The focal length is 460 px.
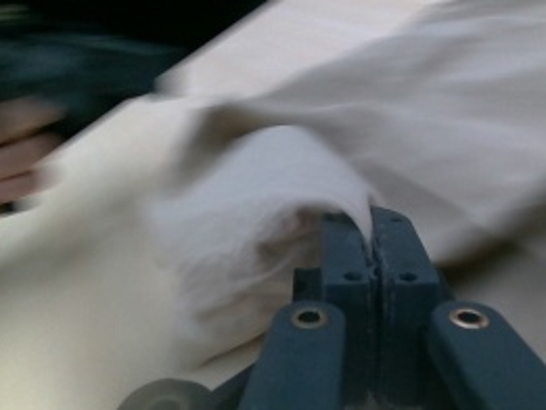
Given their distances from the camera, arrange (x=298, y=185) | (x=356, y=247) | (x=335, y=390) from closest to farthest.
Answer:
(x=335, y=390) → (x=356, y=247) → (x=298, y=185)

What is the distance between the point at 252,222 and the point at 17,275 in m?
0.248

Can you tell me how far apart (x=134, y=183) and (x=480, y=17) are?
10.67 inches

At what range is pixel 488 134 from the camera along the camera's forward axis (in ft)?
0.697

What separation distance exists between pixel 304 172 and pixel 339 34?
250 millimetres

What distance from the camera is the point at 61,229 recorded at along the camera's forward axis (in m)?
0.356

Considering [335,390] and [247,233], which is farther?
[247,233]

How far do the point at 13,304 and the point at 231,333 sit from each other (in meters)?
0.197

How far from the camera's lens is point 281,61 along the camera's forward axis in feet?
1.282

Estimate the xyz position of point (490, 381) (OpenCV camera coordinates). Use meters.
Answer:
(0.028, 0.023, 0.056)

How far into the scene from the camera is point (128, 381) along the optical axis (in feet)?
0.720

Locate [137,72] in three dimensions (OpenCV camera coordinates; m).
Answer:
(-0.064, -0.064, 0.227)

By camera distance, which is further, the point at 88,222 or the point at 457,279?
the point at 88,222

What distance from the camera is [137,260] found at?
287 mm

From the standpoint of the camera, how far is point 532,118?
20.9 centimetres

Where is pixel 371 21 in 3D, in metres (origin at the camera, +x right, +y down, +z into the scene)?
(0.081, -0.149, 0.368)

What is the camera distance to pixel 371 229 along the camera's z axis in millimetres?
119

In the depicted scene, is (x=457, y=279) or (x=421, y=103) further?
(x=421, y=103)

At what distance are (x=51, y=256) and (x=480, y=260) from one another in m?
0.288

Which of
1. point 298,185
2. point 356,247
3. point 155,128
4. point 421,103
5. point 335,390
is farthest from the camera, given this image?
point 155,128

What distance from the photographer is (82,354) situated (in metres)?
0.249

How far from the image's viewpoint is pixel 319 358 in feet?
0.206

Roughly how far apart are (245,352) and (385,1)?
0.322m
